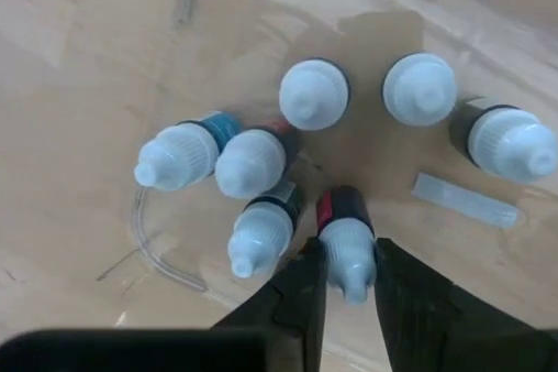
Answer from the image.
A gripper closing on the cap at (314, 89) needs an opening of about 2 cm.
